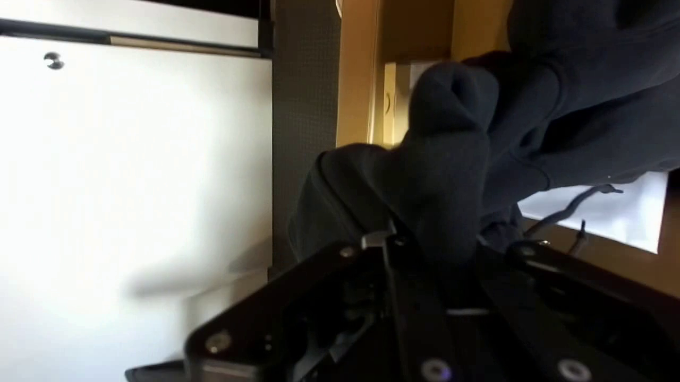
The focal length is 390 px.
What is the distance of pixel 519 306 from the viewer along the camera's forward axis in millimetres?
90

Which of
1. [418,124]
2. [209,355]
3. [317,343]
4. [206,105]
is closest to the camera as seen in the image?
[209,355]

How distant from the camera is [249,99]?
1849 millimetres

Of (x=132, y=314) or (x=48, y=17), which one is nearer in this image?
(x=48, y=17)

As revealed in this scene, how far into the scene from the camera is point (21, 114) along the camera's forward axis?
1256 mm

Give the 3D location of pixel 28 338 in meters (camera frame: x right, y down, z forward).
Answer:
(-1.170, 0.549, 1.461)

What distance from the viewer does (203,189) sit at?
1.780 meters

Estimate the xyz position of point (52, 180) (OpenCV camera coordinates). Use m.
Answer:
(-1.002, -0.041, 1.352)

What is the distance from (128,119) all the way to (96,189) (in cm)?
29.1

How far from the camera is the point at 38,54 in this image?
1257 millimetres

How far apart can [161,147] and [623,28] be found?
166.1 cm

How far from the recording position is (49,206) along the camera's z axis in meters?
1.364

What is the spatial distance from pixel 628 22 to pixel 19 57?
1586mm

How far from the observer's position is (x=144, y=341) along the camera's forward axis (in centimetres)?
183.0

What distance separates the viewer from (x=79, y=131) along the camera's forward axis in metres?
1.376

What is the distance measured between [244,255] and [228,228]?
0.208 meters

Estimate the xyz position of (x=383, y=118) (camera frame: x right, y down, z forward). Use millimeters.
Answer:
(87, -154, 806)

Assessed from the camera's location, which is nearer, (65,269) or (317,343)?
(317,343)

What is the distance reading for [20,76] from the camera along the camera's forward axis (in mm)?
1237

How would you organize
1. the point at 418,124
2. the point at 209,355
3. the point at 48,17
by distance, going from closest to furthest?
the point at 209,355
the point at 418,124
the point at 48,17

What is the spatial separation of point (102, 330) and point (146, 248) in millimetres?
394

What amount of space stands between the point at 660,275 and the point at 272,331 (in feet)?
1.948

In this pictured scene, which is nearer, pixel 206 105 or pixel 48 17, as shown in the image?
pixel 48 17
